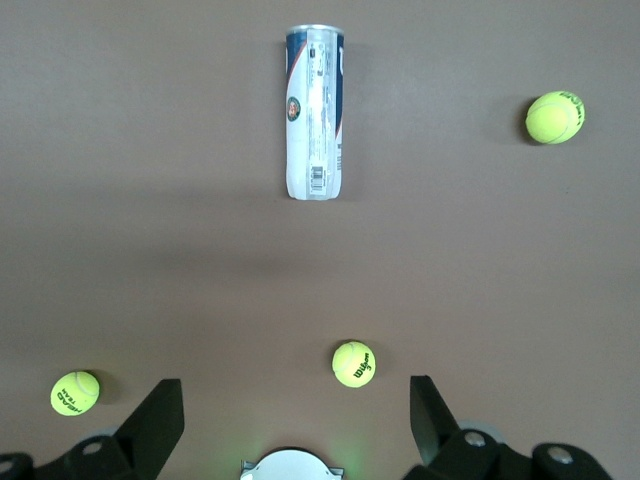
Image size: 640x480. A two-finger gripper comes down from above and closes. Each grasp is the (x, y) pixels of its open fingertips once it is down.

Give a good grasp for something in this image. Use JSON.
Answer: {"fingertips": [[327, 364], [380, 359]]}

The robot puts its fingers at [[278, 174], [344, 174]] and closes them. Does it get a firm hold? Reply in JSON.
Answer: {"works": false, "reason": "off_balance"}

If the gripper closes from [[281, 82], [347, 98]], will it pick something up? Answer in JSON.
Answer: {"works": true}

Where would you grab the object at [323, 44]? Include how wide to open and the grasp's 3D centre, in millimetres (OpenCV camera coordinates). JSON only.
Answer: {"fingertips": [[280, 117], [348, 118]], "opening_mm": 90, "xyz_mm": [-10, -163, 511]}

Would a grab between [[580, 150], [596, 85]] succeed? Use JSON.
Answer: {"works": false, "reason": "misses"}

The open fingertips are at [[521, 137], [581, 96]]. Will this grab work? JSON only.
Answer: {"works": true}

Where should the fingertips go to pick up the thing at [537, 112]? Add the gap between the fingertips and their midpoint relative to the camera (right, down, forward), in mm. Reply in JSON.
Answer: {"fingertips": [[548, 150], [553, 84]], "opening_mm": 85, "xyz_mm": [307, -166, 516]}

